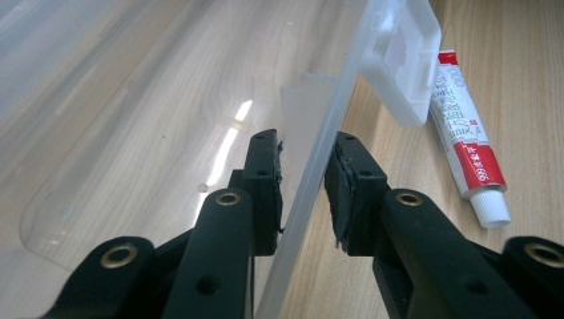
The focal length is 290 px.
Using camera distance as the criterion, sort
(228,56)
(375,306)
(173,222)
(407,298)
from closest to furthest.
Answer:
(407,298) → (375,306) → (173,222) → (228,56)

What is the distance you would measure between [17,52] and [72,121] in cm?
10.5

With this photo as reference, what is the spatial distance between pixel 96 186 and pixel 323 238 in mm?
150

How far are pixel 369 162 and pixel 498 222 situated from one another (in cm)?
11.5

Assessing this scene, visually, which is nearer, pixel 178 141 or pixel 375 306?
pixel 375 306

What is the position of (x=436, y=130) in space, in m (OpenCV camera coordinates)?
(0.103, -0.019, 0.192)

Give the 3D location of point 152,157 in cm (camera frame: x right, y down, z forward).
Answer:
(-8.8, -0.2, 19.6)

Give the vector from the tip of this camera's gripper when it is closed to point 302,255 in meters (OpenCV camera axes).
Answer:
(0.002, 0.046, 0.047)

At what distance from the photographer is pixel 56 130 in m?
0.210

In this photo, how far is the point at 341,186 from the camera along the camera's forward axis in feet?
0.288

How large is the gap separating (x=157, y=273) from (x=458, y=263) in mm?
63

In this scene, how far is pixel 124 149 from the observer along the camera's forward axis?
0.200 meters

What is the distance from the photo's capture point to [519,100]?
0.198m

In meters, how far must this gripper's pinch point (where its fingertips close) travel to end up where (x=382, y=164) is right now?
0.088

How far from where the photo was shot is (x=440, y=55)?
8.26 inches

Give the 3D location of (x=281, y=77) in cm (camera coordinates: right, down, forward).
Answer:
(-0.1, -6.3, 22.2)

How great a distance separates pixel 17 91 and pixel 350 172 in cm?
28.1

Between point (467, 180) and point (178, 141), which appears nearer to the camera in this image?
point (467, 180)

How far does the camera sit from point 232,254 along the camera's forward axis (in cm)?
5.9

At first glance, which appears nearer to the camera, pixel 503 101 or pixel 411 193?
pixel 411 193

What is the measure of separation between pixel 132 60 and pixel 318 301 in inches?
9.10

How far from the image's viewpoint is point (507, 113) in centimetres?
19.4

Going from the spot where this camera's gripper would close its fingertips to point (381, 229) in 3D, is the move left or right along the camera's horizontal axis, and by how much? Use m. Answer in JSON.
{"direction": "right", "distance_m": 0.018}

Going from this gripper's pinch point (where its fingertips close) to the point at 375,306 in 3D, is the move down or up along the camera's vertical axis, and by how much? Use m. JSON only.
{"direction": "down", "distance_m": 0.068}

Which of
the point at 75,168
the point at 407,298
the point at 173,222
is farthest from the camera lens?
the point at 75,168

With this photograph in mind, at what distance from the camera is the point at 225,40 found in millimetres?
245

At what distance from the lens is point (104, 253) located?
60 mm
